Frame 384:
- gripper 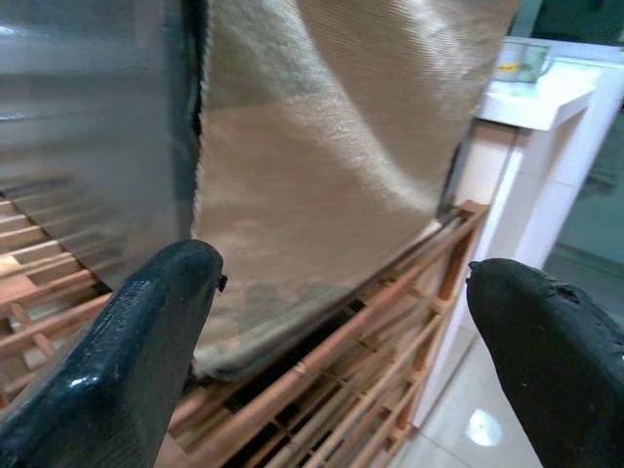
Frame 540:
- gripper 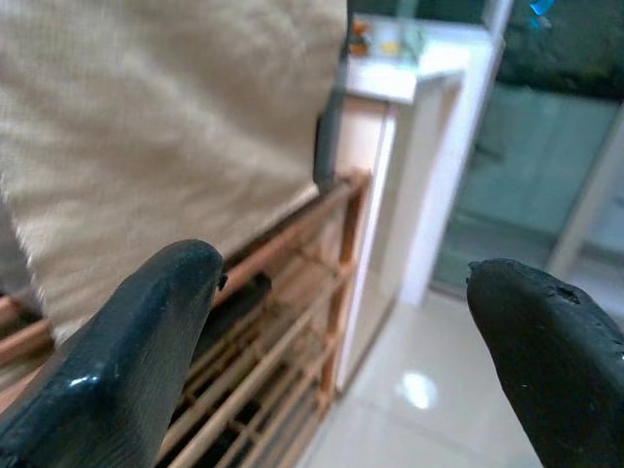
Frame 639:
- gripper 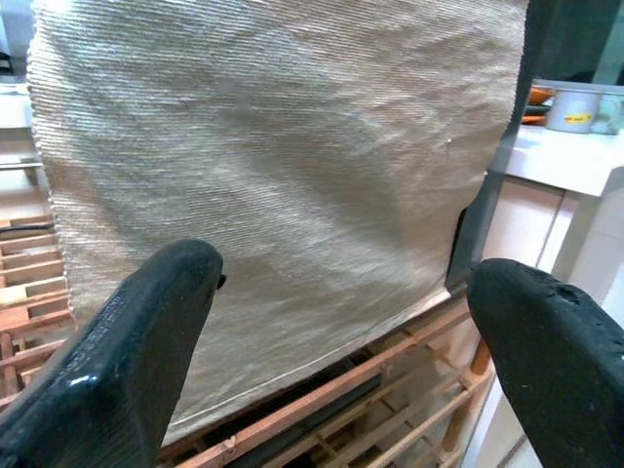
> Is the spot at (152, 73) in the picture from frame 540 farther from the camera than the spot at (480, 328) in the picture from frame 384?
yep
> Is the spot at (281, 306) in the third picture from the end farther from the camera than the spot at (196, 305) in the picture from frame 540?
yep
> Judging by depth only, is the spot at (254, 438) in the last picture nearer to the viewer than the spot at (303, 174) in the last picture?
nope
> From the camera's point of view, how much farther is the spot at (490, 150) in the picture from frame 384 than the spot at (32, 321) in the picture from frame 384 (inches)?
11.3
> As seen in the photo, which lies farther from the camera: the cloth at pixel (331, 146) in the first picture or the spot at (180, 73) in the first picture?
cloth at pixel (331, 146) in the first picture
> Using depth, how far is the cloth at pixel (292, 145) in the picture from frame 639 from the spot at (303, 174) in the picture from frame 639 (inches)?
0.8
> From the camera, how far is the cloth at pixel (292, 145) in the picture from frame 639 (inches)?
8.7
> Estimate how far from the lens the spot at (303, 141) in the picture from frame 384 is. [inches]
8.3
